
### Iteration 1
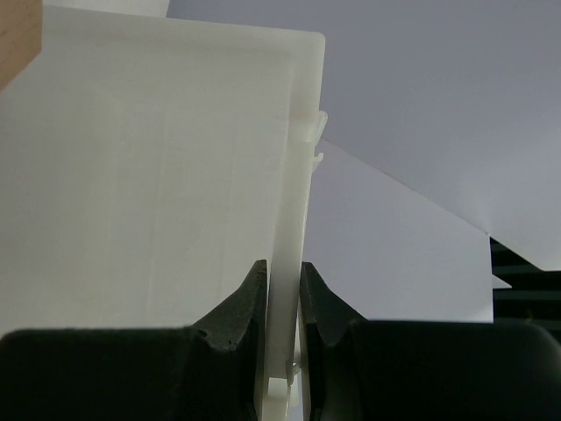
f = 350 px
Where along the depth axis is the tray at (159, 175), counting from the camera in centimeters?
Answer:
17.9 cm
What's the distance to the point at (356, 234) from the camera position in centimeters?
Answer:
68.6 cm
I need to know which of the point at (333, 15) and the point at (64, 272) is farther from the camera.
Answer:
the point at (333, 15)
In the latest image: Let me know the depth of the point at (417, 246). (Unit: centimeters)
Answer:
73.4 cm
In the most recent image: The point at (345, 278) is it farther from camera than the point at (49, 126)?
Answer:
yes

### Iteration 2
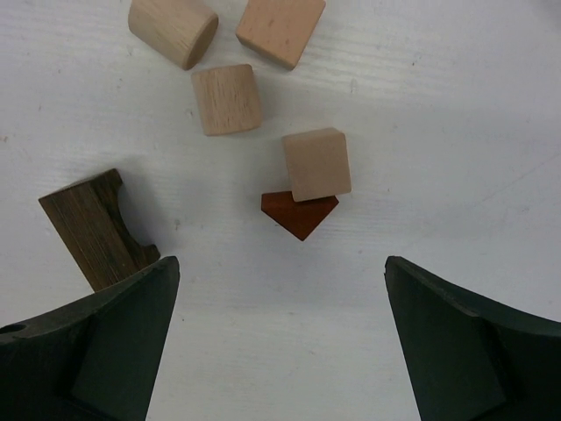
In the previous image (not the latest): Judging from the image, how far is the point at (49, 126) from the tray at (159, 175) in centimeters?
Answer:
5.5 cm

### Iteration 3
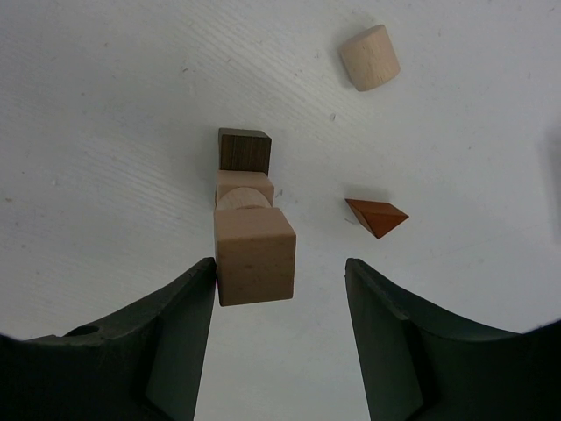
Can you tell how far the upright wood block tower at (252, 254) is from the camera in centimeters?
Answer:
12.7 cm
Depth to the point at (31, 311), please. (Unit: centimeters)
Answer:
22.2 cm
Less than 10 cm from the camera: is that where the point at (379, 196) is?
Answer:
no
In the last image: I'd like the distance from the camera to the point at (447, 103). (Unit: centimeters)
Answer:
24.8 cm
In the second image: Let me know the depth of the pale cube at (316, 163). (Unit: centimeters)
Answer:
16.4 cm
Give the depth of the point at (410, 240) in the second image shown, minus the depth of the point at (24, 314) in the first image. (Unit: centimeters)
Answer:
4.4 cm
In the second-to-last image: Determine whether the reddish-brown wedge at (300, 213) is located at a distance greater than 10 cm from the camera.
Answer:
yes
